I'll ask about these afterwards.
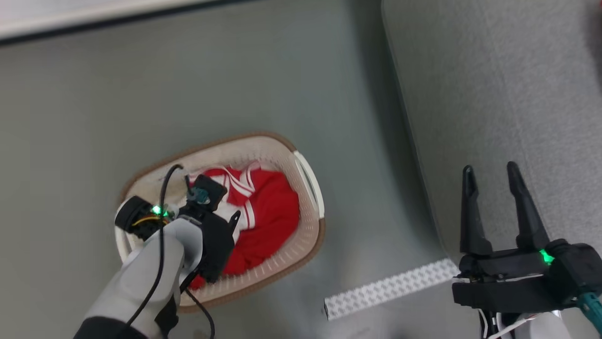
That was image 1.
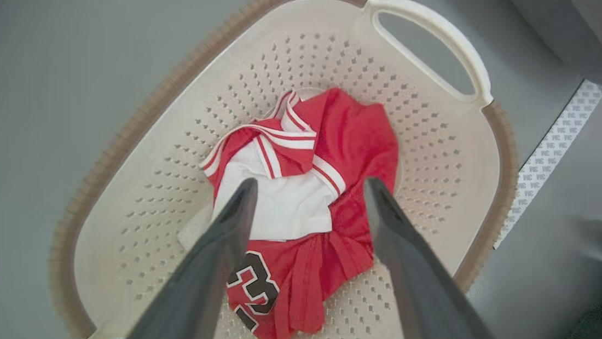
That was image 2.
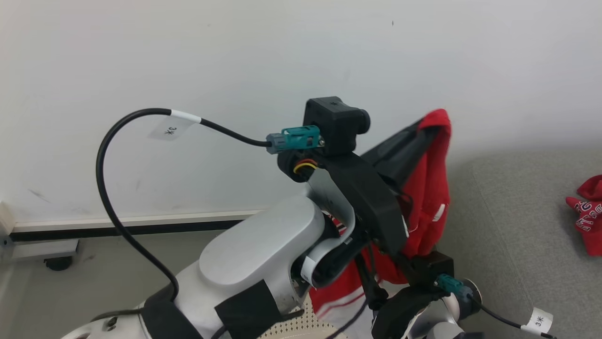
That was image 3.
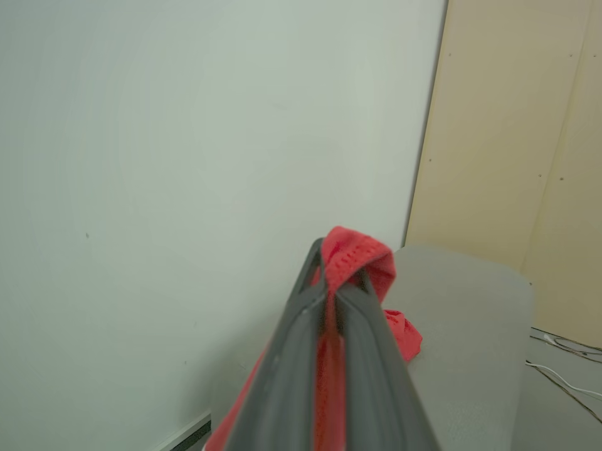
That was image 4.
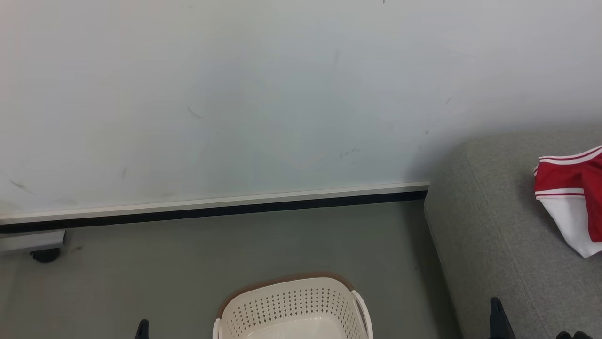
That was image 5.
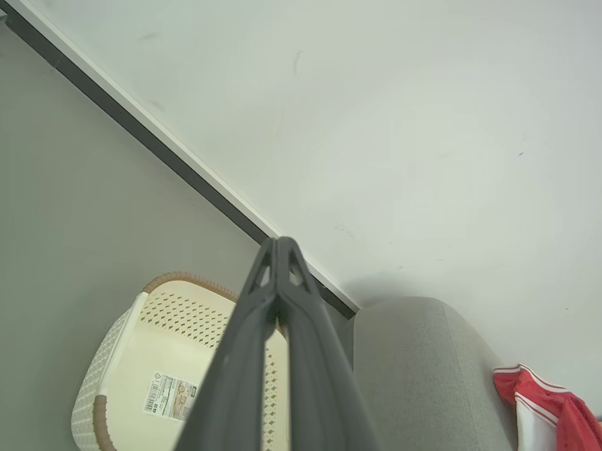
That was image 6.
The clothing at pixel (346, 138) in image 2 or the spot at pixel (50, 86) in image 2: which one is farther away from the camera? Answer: spot at pixel (50, 86) in image 2
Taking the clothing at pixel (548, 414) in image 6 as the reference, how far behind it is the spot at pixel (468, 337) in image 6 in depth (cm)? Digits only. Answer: 13.3
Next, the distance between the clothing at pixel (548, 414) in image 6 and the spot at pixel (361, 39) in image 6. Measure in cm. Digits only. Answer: 72.4
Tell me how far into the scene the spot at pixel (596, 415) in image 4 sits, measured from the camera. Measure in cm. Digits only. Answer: 90.0
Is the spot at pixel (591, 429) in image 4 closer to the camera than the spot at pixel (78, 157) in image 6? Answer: no
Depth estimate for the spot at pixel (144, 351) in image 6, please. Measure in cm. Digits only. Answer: 43.5
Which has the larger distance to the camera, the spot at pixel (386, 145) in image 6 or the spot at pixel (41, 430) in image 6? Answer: spot at pixel (386, 145) in image 6
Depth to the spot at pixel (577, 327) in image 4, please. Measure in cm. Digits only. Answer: 113.7
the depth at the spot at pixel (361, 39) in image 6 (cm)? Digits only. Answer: 50.6
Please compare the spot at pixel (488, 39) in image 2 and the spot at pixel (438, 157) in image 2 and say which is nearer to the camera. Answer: spot at pixel (438, 157) in image 2
